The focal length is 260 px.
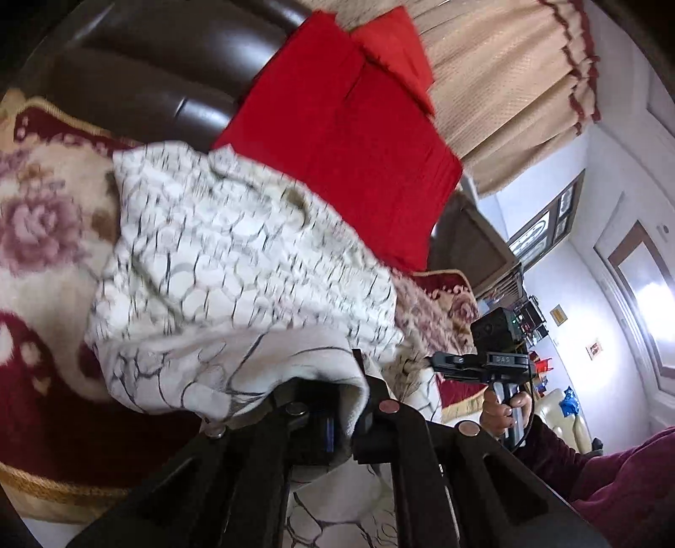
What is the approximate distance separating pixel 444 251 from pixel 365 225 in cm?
81.6

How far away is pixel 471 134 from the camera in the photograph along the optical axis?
983mm

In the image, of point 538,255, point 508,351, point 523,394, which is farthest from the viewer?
point 538,255

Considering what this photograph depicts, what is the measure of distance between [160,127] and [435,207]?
850 mm

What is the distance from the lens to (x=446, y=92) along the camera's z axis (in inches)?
31.53

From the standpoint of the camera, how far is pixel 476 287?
3.916 ft

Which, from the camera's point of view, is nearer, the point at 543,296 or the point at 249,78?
the point at 249,78

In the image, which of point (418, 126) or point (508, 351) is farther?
point (418, 126)

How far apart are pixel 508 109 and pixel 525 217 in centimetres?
204.2

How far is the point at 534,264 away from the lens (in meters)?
3.558

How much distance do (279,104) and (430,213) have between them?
62.6 cm

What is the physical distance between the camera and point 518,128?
919 millimetres

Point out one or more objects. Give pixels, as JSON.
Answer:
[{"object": "white patterned garment", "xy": [236, 261]}, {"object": "bed", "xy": [38, 235]}]

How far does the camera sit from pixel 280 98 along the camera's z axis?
394 mm

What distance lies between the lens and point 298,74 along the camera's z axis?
390mm

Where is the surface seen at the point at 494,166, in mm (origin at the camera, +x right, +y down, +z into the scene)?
(939, -736, 1200)

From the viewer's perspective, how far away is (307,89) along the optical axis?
41.9 cm

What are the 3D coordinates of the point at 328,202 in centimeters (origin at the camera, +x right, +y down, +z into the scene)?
(-1.9, -20.5, 57.7)
